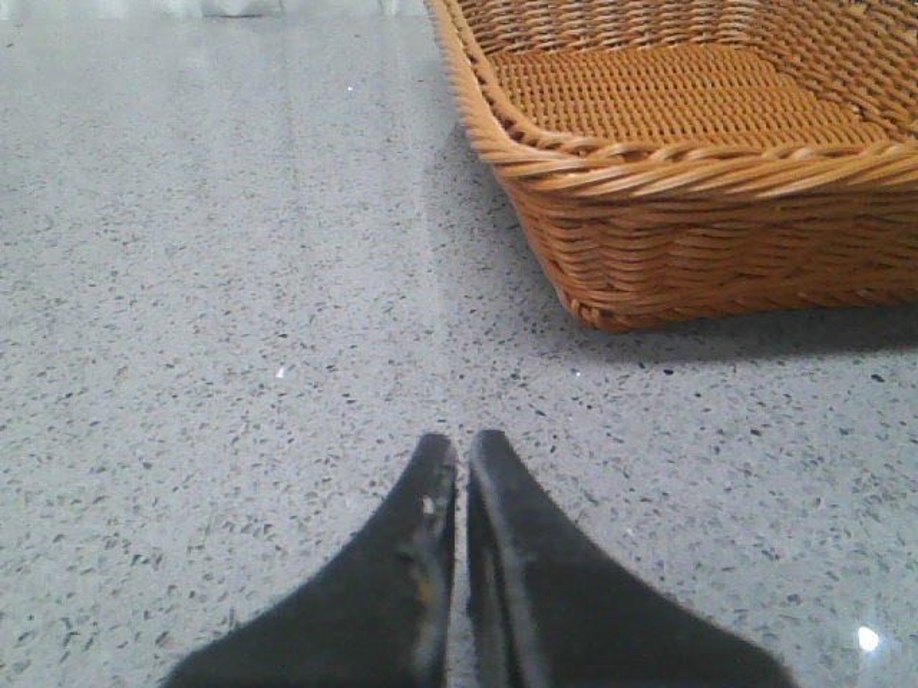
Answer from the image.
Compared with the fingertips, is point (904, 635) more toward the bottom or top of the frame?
bottom
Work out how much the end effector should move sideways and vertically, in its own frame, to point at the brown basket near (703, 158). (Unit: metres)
right: 0.059 metres, then up: 0.047 metres
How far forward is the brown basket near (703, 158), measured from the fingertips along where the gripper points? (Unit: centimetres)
about 7.3 centimetres
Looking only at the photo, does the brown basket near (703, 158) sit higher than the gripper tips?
yes
